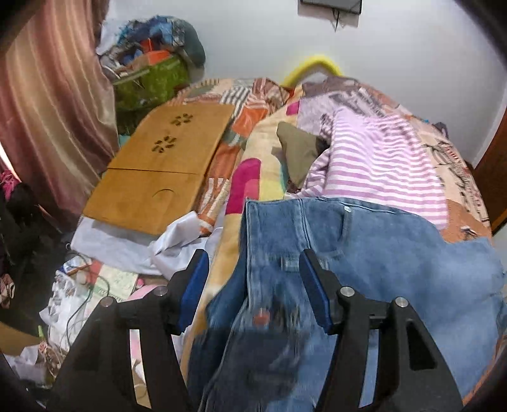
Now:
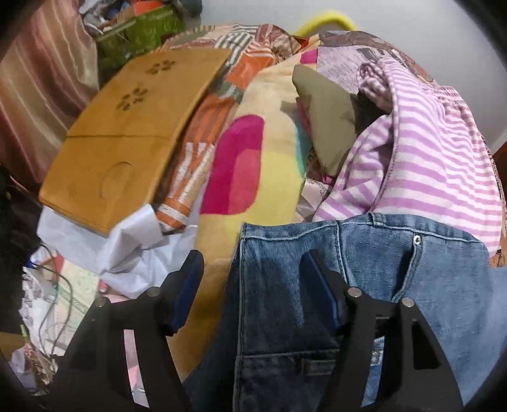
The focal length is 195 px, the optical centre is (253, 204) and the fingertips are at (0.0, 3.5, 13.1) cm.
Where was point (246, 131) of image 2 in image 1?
[249, 168]
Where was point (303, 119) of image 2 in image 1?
[284, 158]
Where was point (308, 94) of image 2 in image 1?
[285, 142]
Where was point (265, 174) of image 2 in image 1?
[262, 193]
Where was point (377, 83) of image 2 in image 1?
[327, 128]
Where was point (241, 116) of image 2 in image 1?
[246, 159]
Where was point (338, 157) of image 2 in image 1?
[303, 178]
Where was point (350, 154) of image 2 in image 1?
[308, 174]
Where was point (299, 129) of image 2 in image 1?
[282, 164]
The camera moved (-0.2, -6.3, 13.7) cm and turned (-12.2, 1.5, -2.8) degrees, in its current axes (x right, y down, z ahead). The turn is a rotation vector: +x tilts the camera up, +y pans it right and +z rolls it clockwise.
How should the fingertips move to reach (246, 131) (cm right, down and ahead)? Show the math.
Match in image 1: (249, 168)
Lens distortion: small
With the camera's turn undone = (249, 168) rotated by (12.2, -1.5, 2.8) degrees = (246, 122)
Parallax in y = 122 − 131 = -9 px, too small to triangulate
Depth by eye ≈ 22.8 cm
Right of the camera ≈ -0.8 cm
Down from the camera ≈ -9.0 cm
From the fingertips = (right, down, depth) − fingertips = (-0.8, -9.0, 22.8) − (0.0, 3.5, 13.1) = (-0.8, -12.5, 9.7) cm
Would the fingertips close on that exact spot? no
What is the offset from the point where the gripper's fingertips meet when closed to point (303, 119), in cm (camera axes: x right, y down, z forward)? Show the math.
Match in image 1: (284, 158)
Lens distortion: too large to triangulate
Depth by eye ≈ 24.0 cm
Right of the camera ≈ 6.8 cm
Down from the camera ≈ -11.4 cm
From the fingertips = (right, down, depth) − fingertips = (6.8, -11.4, 24.0) − (0.0, 3.5, 13.1) = (6.8, -14.9, 10.9) cm
Would the fingertips close on that exact spot? no
